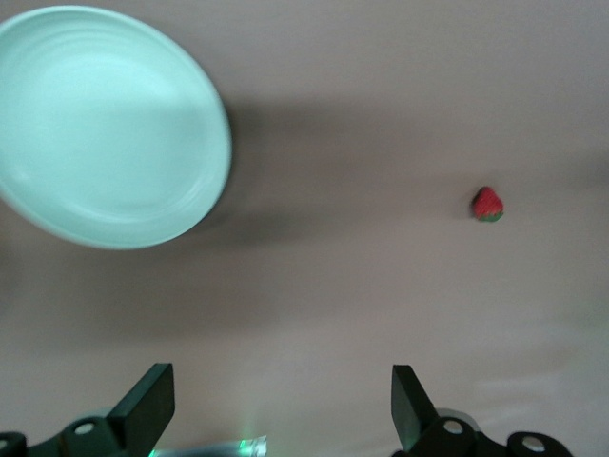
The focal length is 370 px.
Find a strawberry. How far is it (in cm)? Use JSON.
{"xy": [487, 205], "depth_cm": 40.4}
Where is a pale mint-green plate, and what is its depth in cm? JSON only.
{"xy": [115, 132], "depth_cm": 32.2}
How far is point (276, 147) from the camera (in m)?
0.36
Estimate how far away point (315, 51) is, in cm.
32.4
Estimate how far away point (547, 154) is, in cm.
41.3
